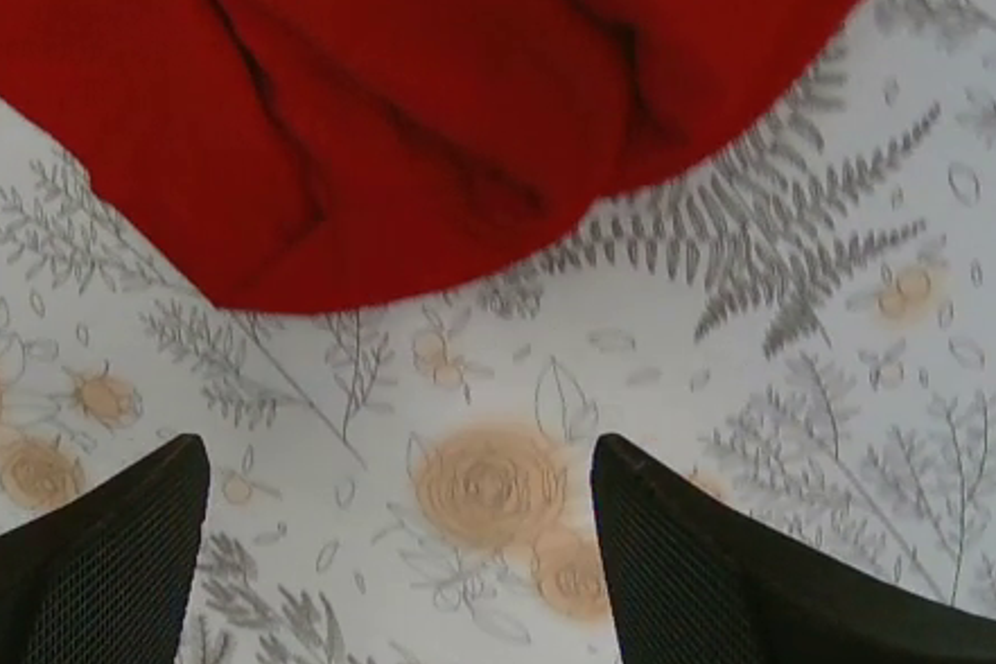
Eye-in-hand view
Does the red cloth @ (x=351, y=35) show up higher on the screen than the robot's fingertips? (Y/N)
Y.

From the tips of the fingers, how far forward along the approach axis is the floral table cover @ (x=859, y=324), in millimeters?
69 mm more.

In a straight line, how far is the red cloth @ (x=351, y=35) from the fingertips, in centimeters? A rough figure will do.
roughly 8 cm

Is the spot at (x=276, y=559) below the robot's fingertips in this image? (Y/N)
Y.

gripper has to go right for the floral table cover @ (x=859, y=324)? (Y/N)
Y

